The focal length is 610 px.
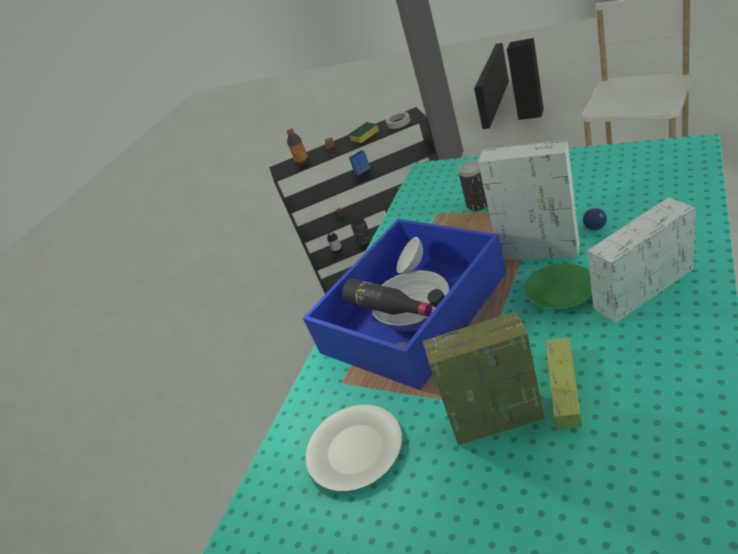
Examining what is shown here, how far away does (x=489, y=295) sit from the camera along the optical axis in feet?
4.767

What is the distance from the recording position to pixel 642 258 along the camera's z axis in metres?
1.222

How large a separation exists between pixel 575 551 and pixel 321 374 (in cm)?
67.3

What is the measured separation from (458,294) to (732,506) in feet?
2.064

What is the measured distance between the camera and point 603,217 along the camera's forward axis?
1491 mm

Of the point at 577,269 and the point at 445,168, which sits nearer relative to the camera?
the point at 577,269

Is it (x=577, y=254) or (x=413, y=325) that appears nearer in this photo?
(x=413, y=325)

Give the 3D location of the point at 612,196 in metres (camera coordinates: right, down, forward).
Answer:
(0.645, -0.214, 1.614)

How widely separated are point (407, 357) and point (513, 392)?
0.235 m

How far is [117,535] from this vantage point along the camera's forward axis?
243.0 cm

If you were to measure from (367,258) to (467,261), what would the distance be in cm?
25.4

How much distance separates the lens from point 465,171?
5.517ft

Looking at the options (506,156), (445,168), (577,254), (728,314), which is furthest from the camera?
(445,168)

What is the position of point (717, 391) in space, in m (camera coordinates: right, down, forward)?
(0.622, 0.203, 1.085)

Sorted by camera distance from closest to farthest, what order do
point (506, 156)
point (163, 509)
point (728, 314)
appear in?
point (728, 314)
point (506, 156)
point (163, 509)

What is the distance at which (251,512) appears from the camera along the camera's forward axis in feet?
3.883

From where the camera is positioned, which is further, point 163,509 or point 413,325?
point 163,509

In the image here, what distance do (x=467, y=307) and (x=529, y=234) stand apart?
9.91 inches

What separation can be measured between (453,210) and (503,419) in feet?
2.641

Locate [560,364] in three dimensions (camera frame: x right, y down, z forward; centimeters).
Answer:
(37.4, 17.0, 118.9)

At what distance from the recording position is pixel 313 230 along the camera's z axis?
281.1 centimetres

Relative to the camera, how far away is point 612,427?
1.093m

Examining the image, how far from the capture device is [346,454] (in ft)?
3.995
